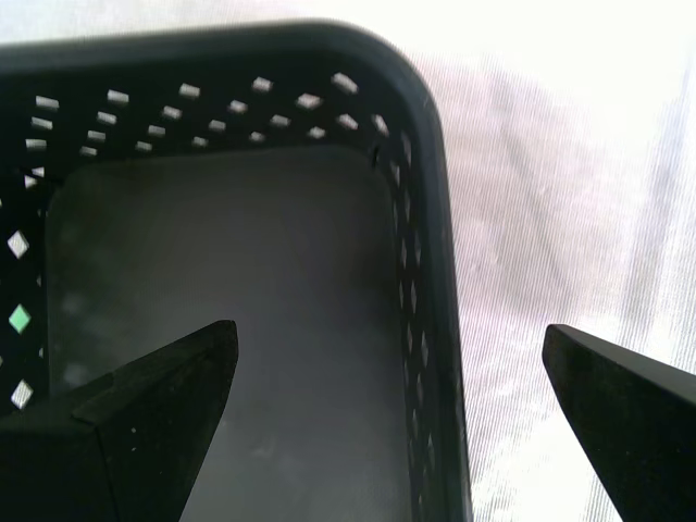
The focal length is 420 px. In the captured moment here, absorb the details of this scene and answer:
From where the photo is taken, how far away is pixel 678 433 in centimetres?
6.7

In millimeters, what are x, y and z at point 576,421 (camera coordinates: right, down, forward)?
(49, 35, 93)

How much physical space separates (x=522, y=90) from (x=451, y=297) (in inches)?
3.76

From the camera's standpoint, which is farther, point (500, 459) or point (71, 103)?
point (500, 459)

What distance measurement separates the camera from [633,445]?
77 mm

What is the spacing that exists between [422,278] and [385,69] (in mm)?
46

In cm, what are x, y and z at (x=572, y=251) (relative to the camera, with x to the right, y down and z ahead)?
(7.3, -0.4, 14.1)

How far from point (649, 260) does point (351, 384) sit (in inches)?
4.24

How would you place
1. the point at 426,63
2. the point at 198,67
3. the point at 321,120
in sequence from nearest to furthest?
the point at 198,67 → the point at 321,120 → the point at 426,63

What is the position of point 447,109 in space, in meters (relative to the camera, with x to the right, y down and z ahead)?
(0.032, -0.053, 0.145)

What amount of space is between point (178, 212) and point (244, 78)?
60 millimetres

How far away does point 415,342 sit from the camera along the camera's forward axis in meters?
0.11

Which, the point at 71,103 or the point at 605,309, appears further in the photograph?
the point at 605,309

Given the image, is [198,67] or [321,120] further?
[321,120]

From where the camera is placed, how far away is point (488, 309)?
14.1 centimetres

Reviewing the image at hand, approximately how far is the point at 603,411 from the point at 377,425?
74mm

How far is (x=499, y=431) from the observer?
0.14m

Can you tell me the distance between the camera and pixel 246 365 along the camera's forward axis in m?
0.14

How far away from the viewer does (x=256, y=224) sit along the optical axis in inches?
5.65

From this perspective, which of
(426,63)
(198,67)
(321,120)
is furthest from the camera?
(426,63)

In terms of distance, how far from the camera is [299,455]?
140 mm

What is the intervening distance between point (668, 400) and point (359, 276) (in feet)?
0.30

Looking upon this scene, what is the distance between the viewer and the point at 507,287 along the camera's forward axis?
0.14 meters
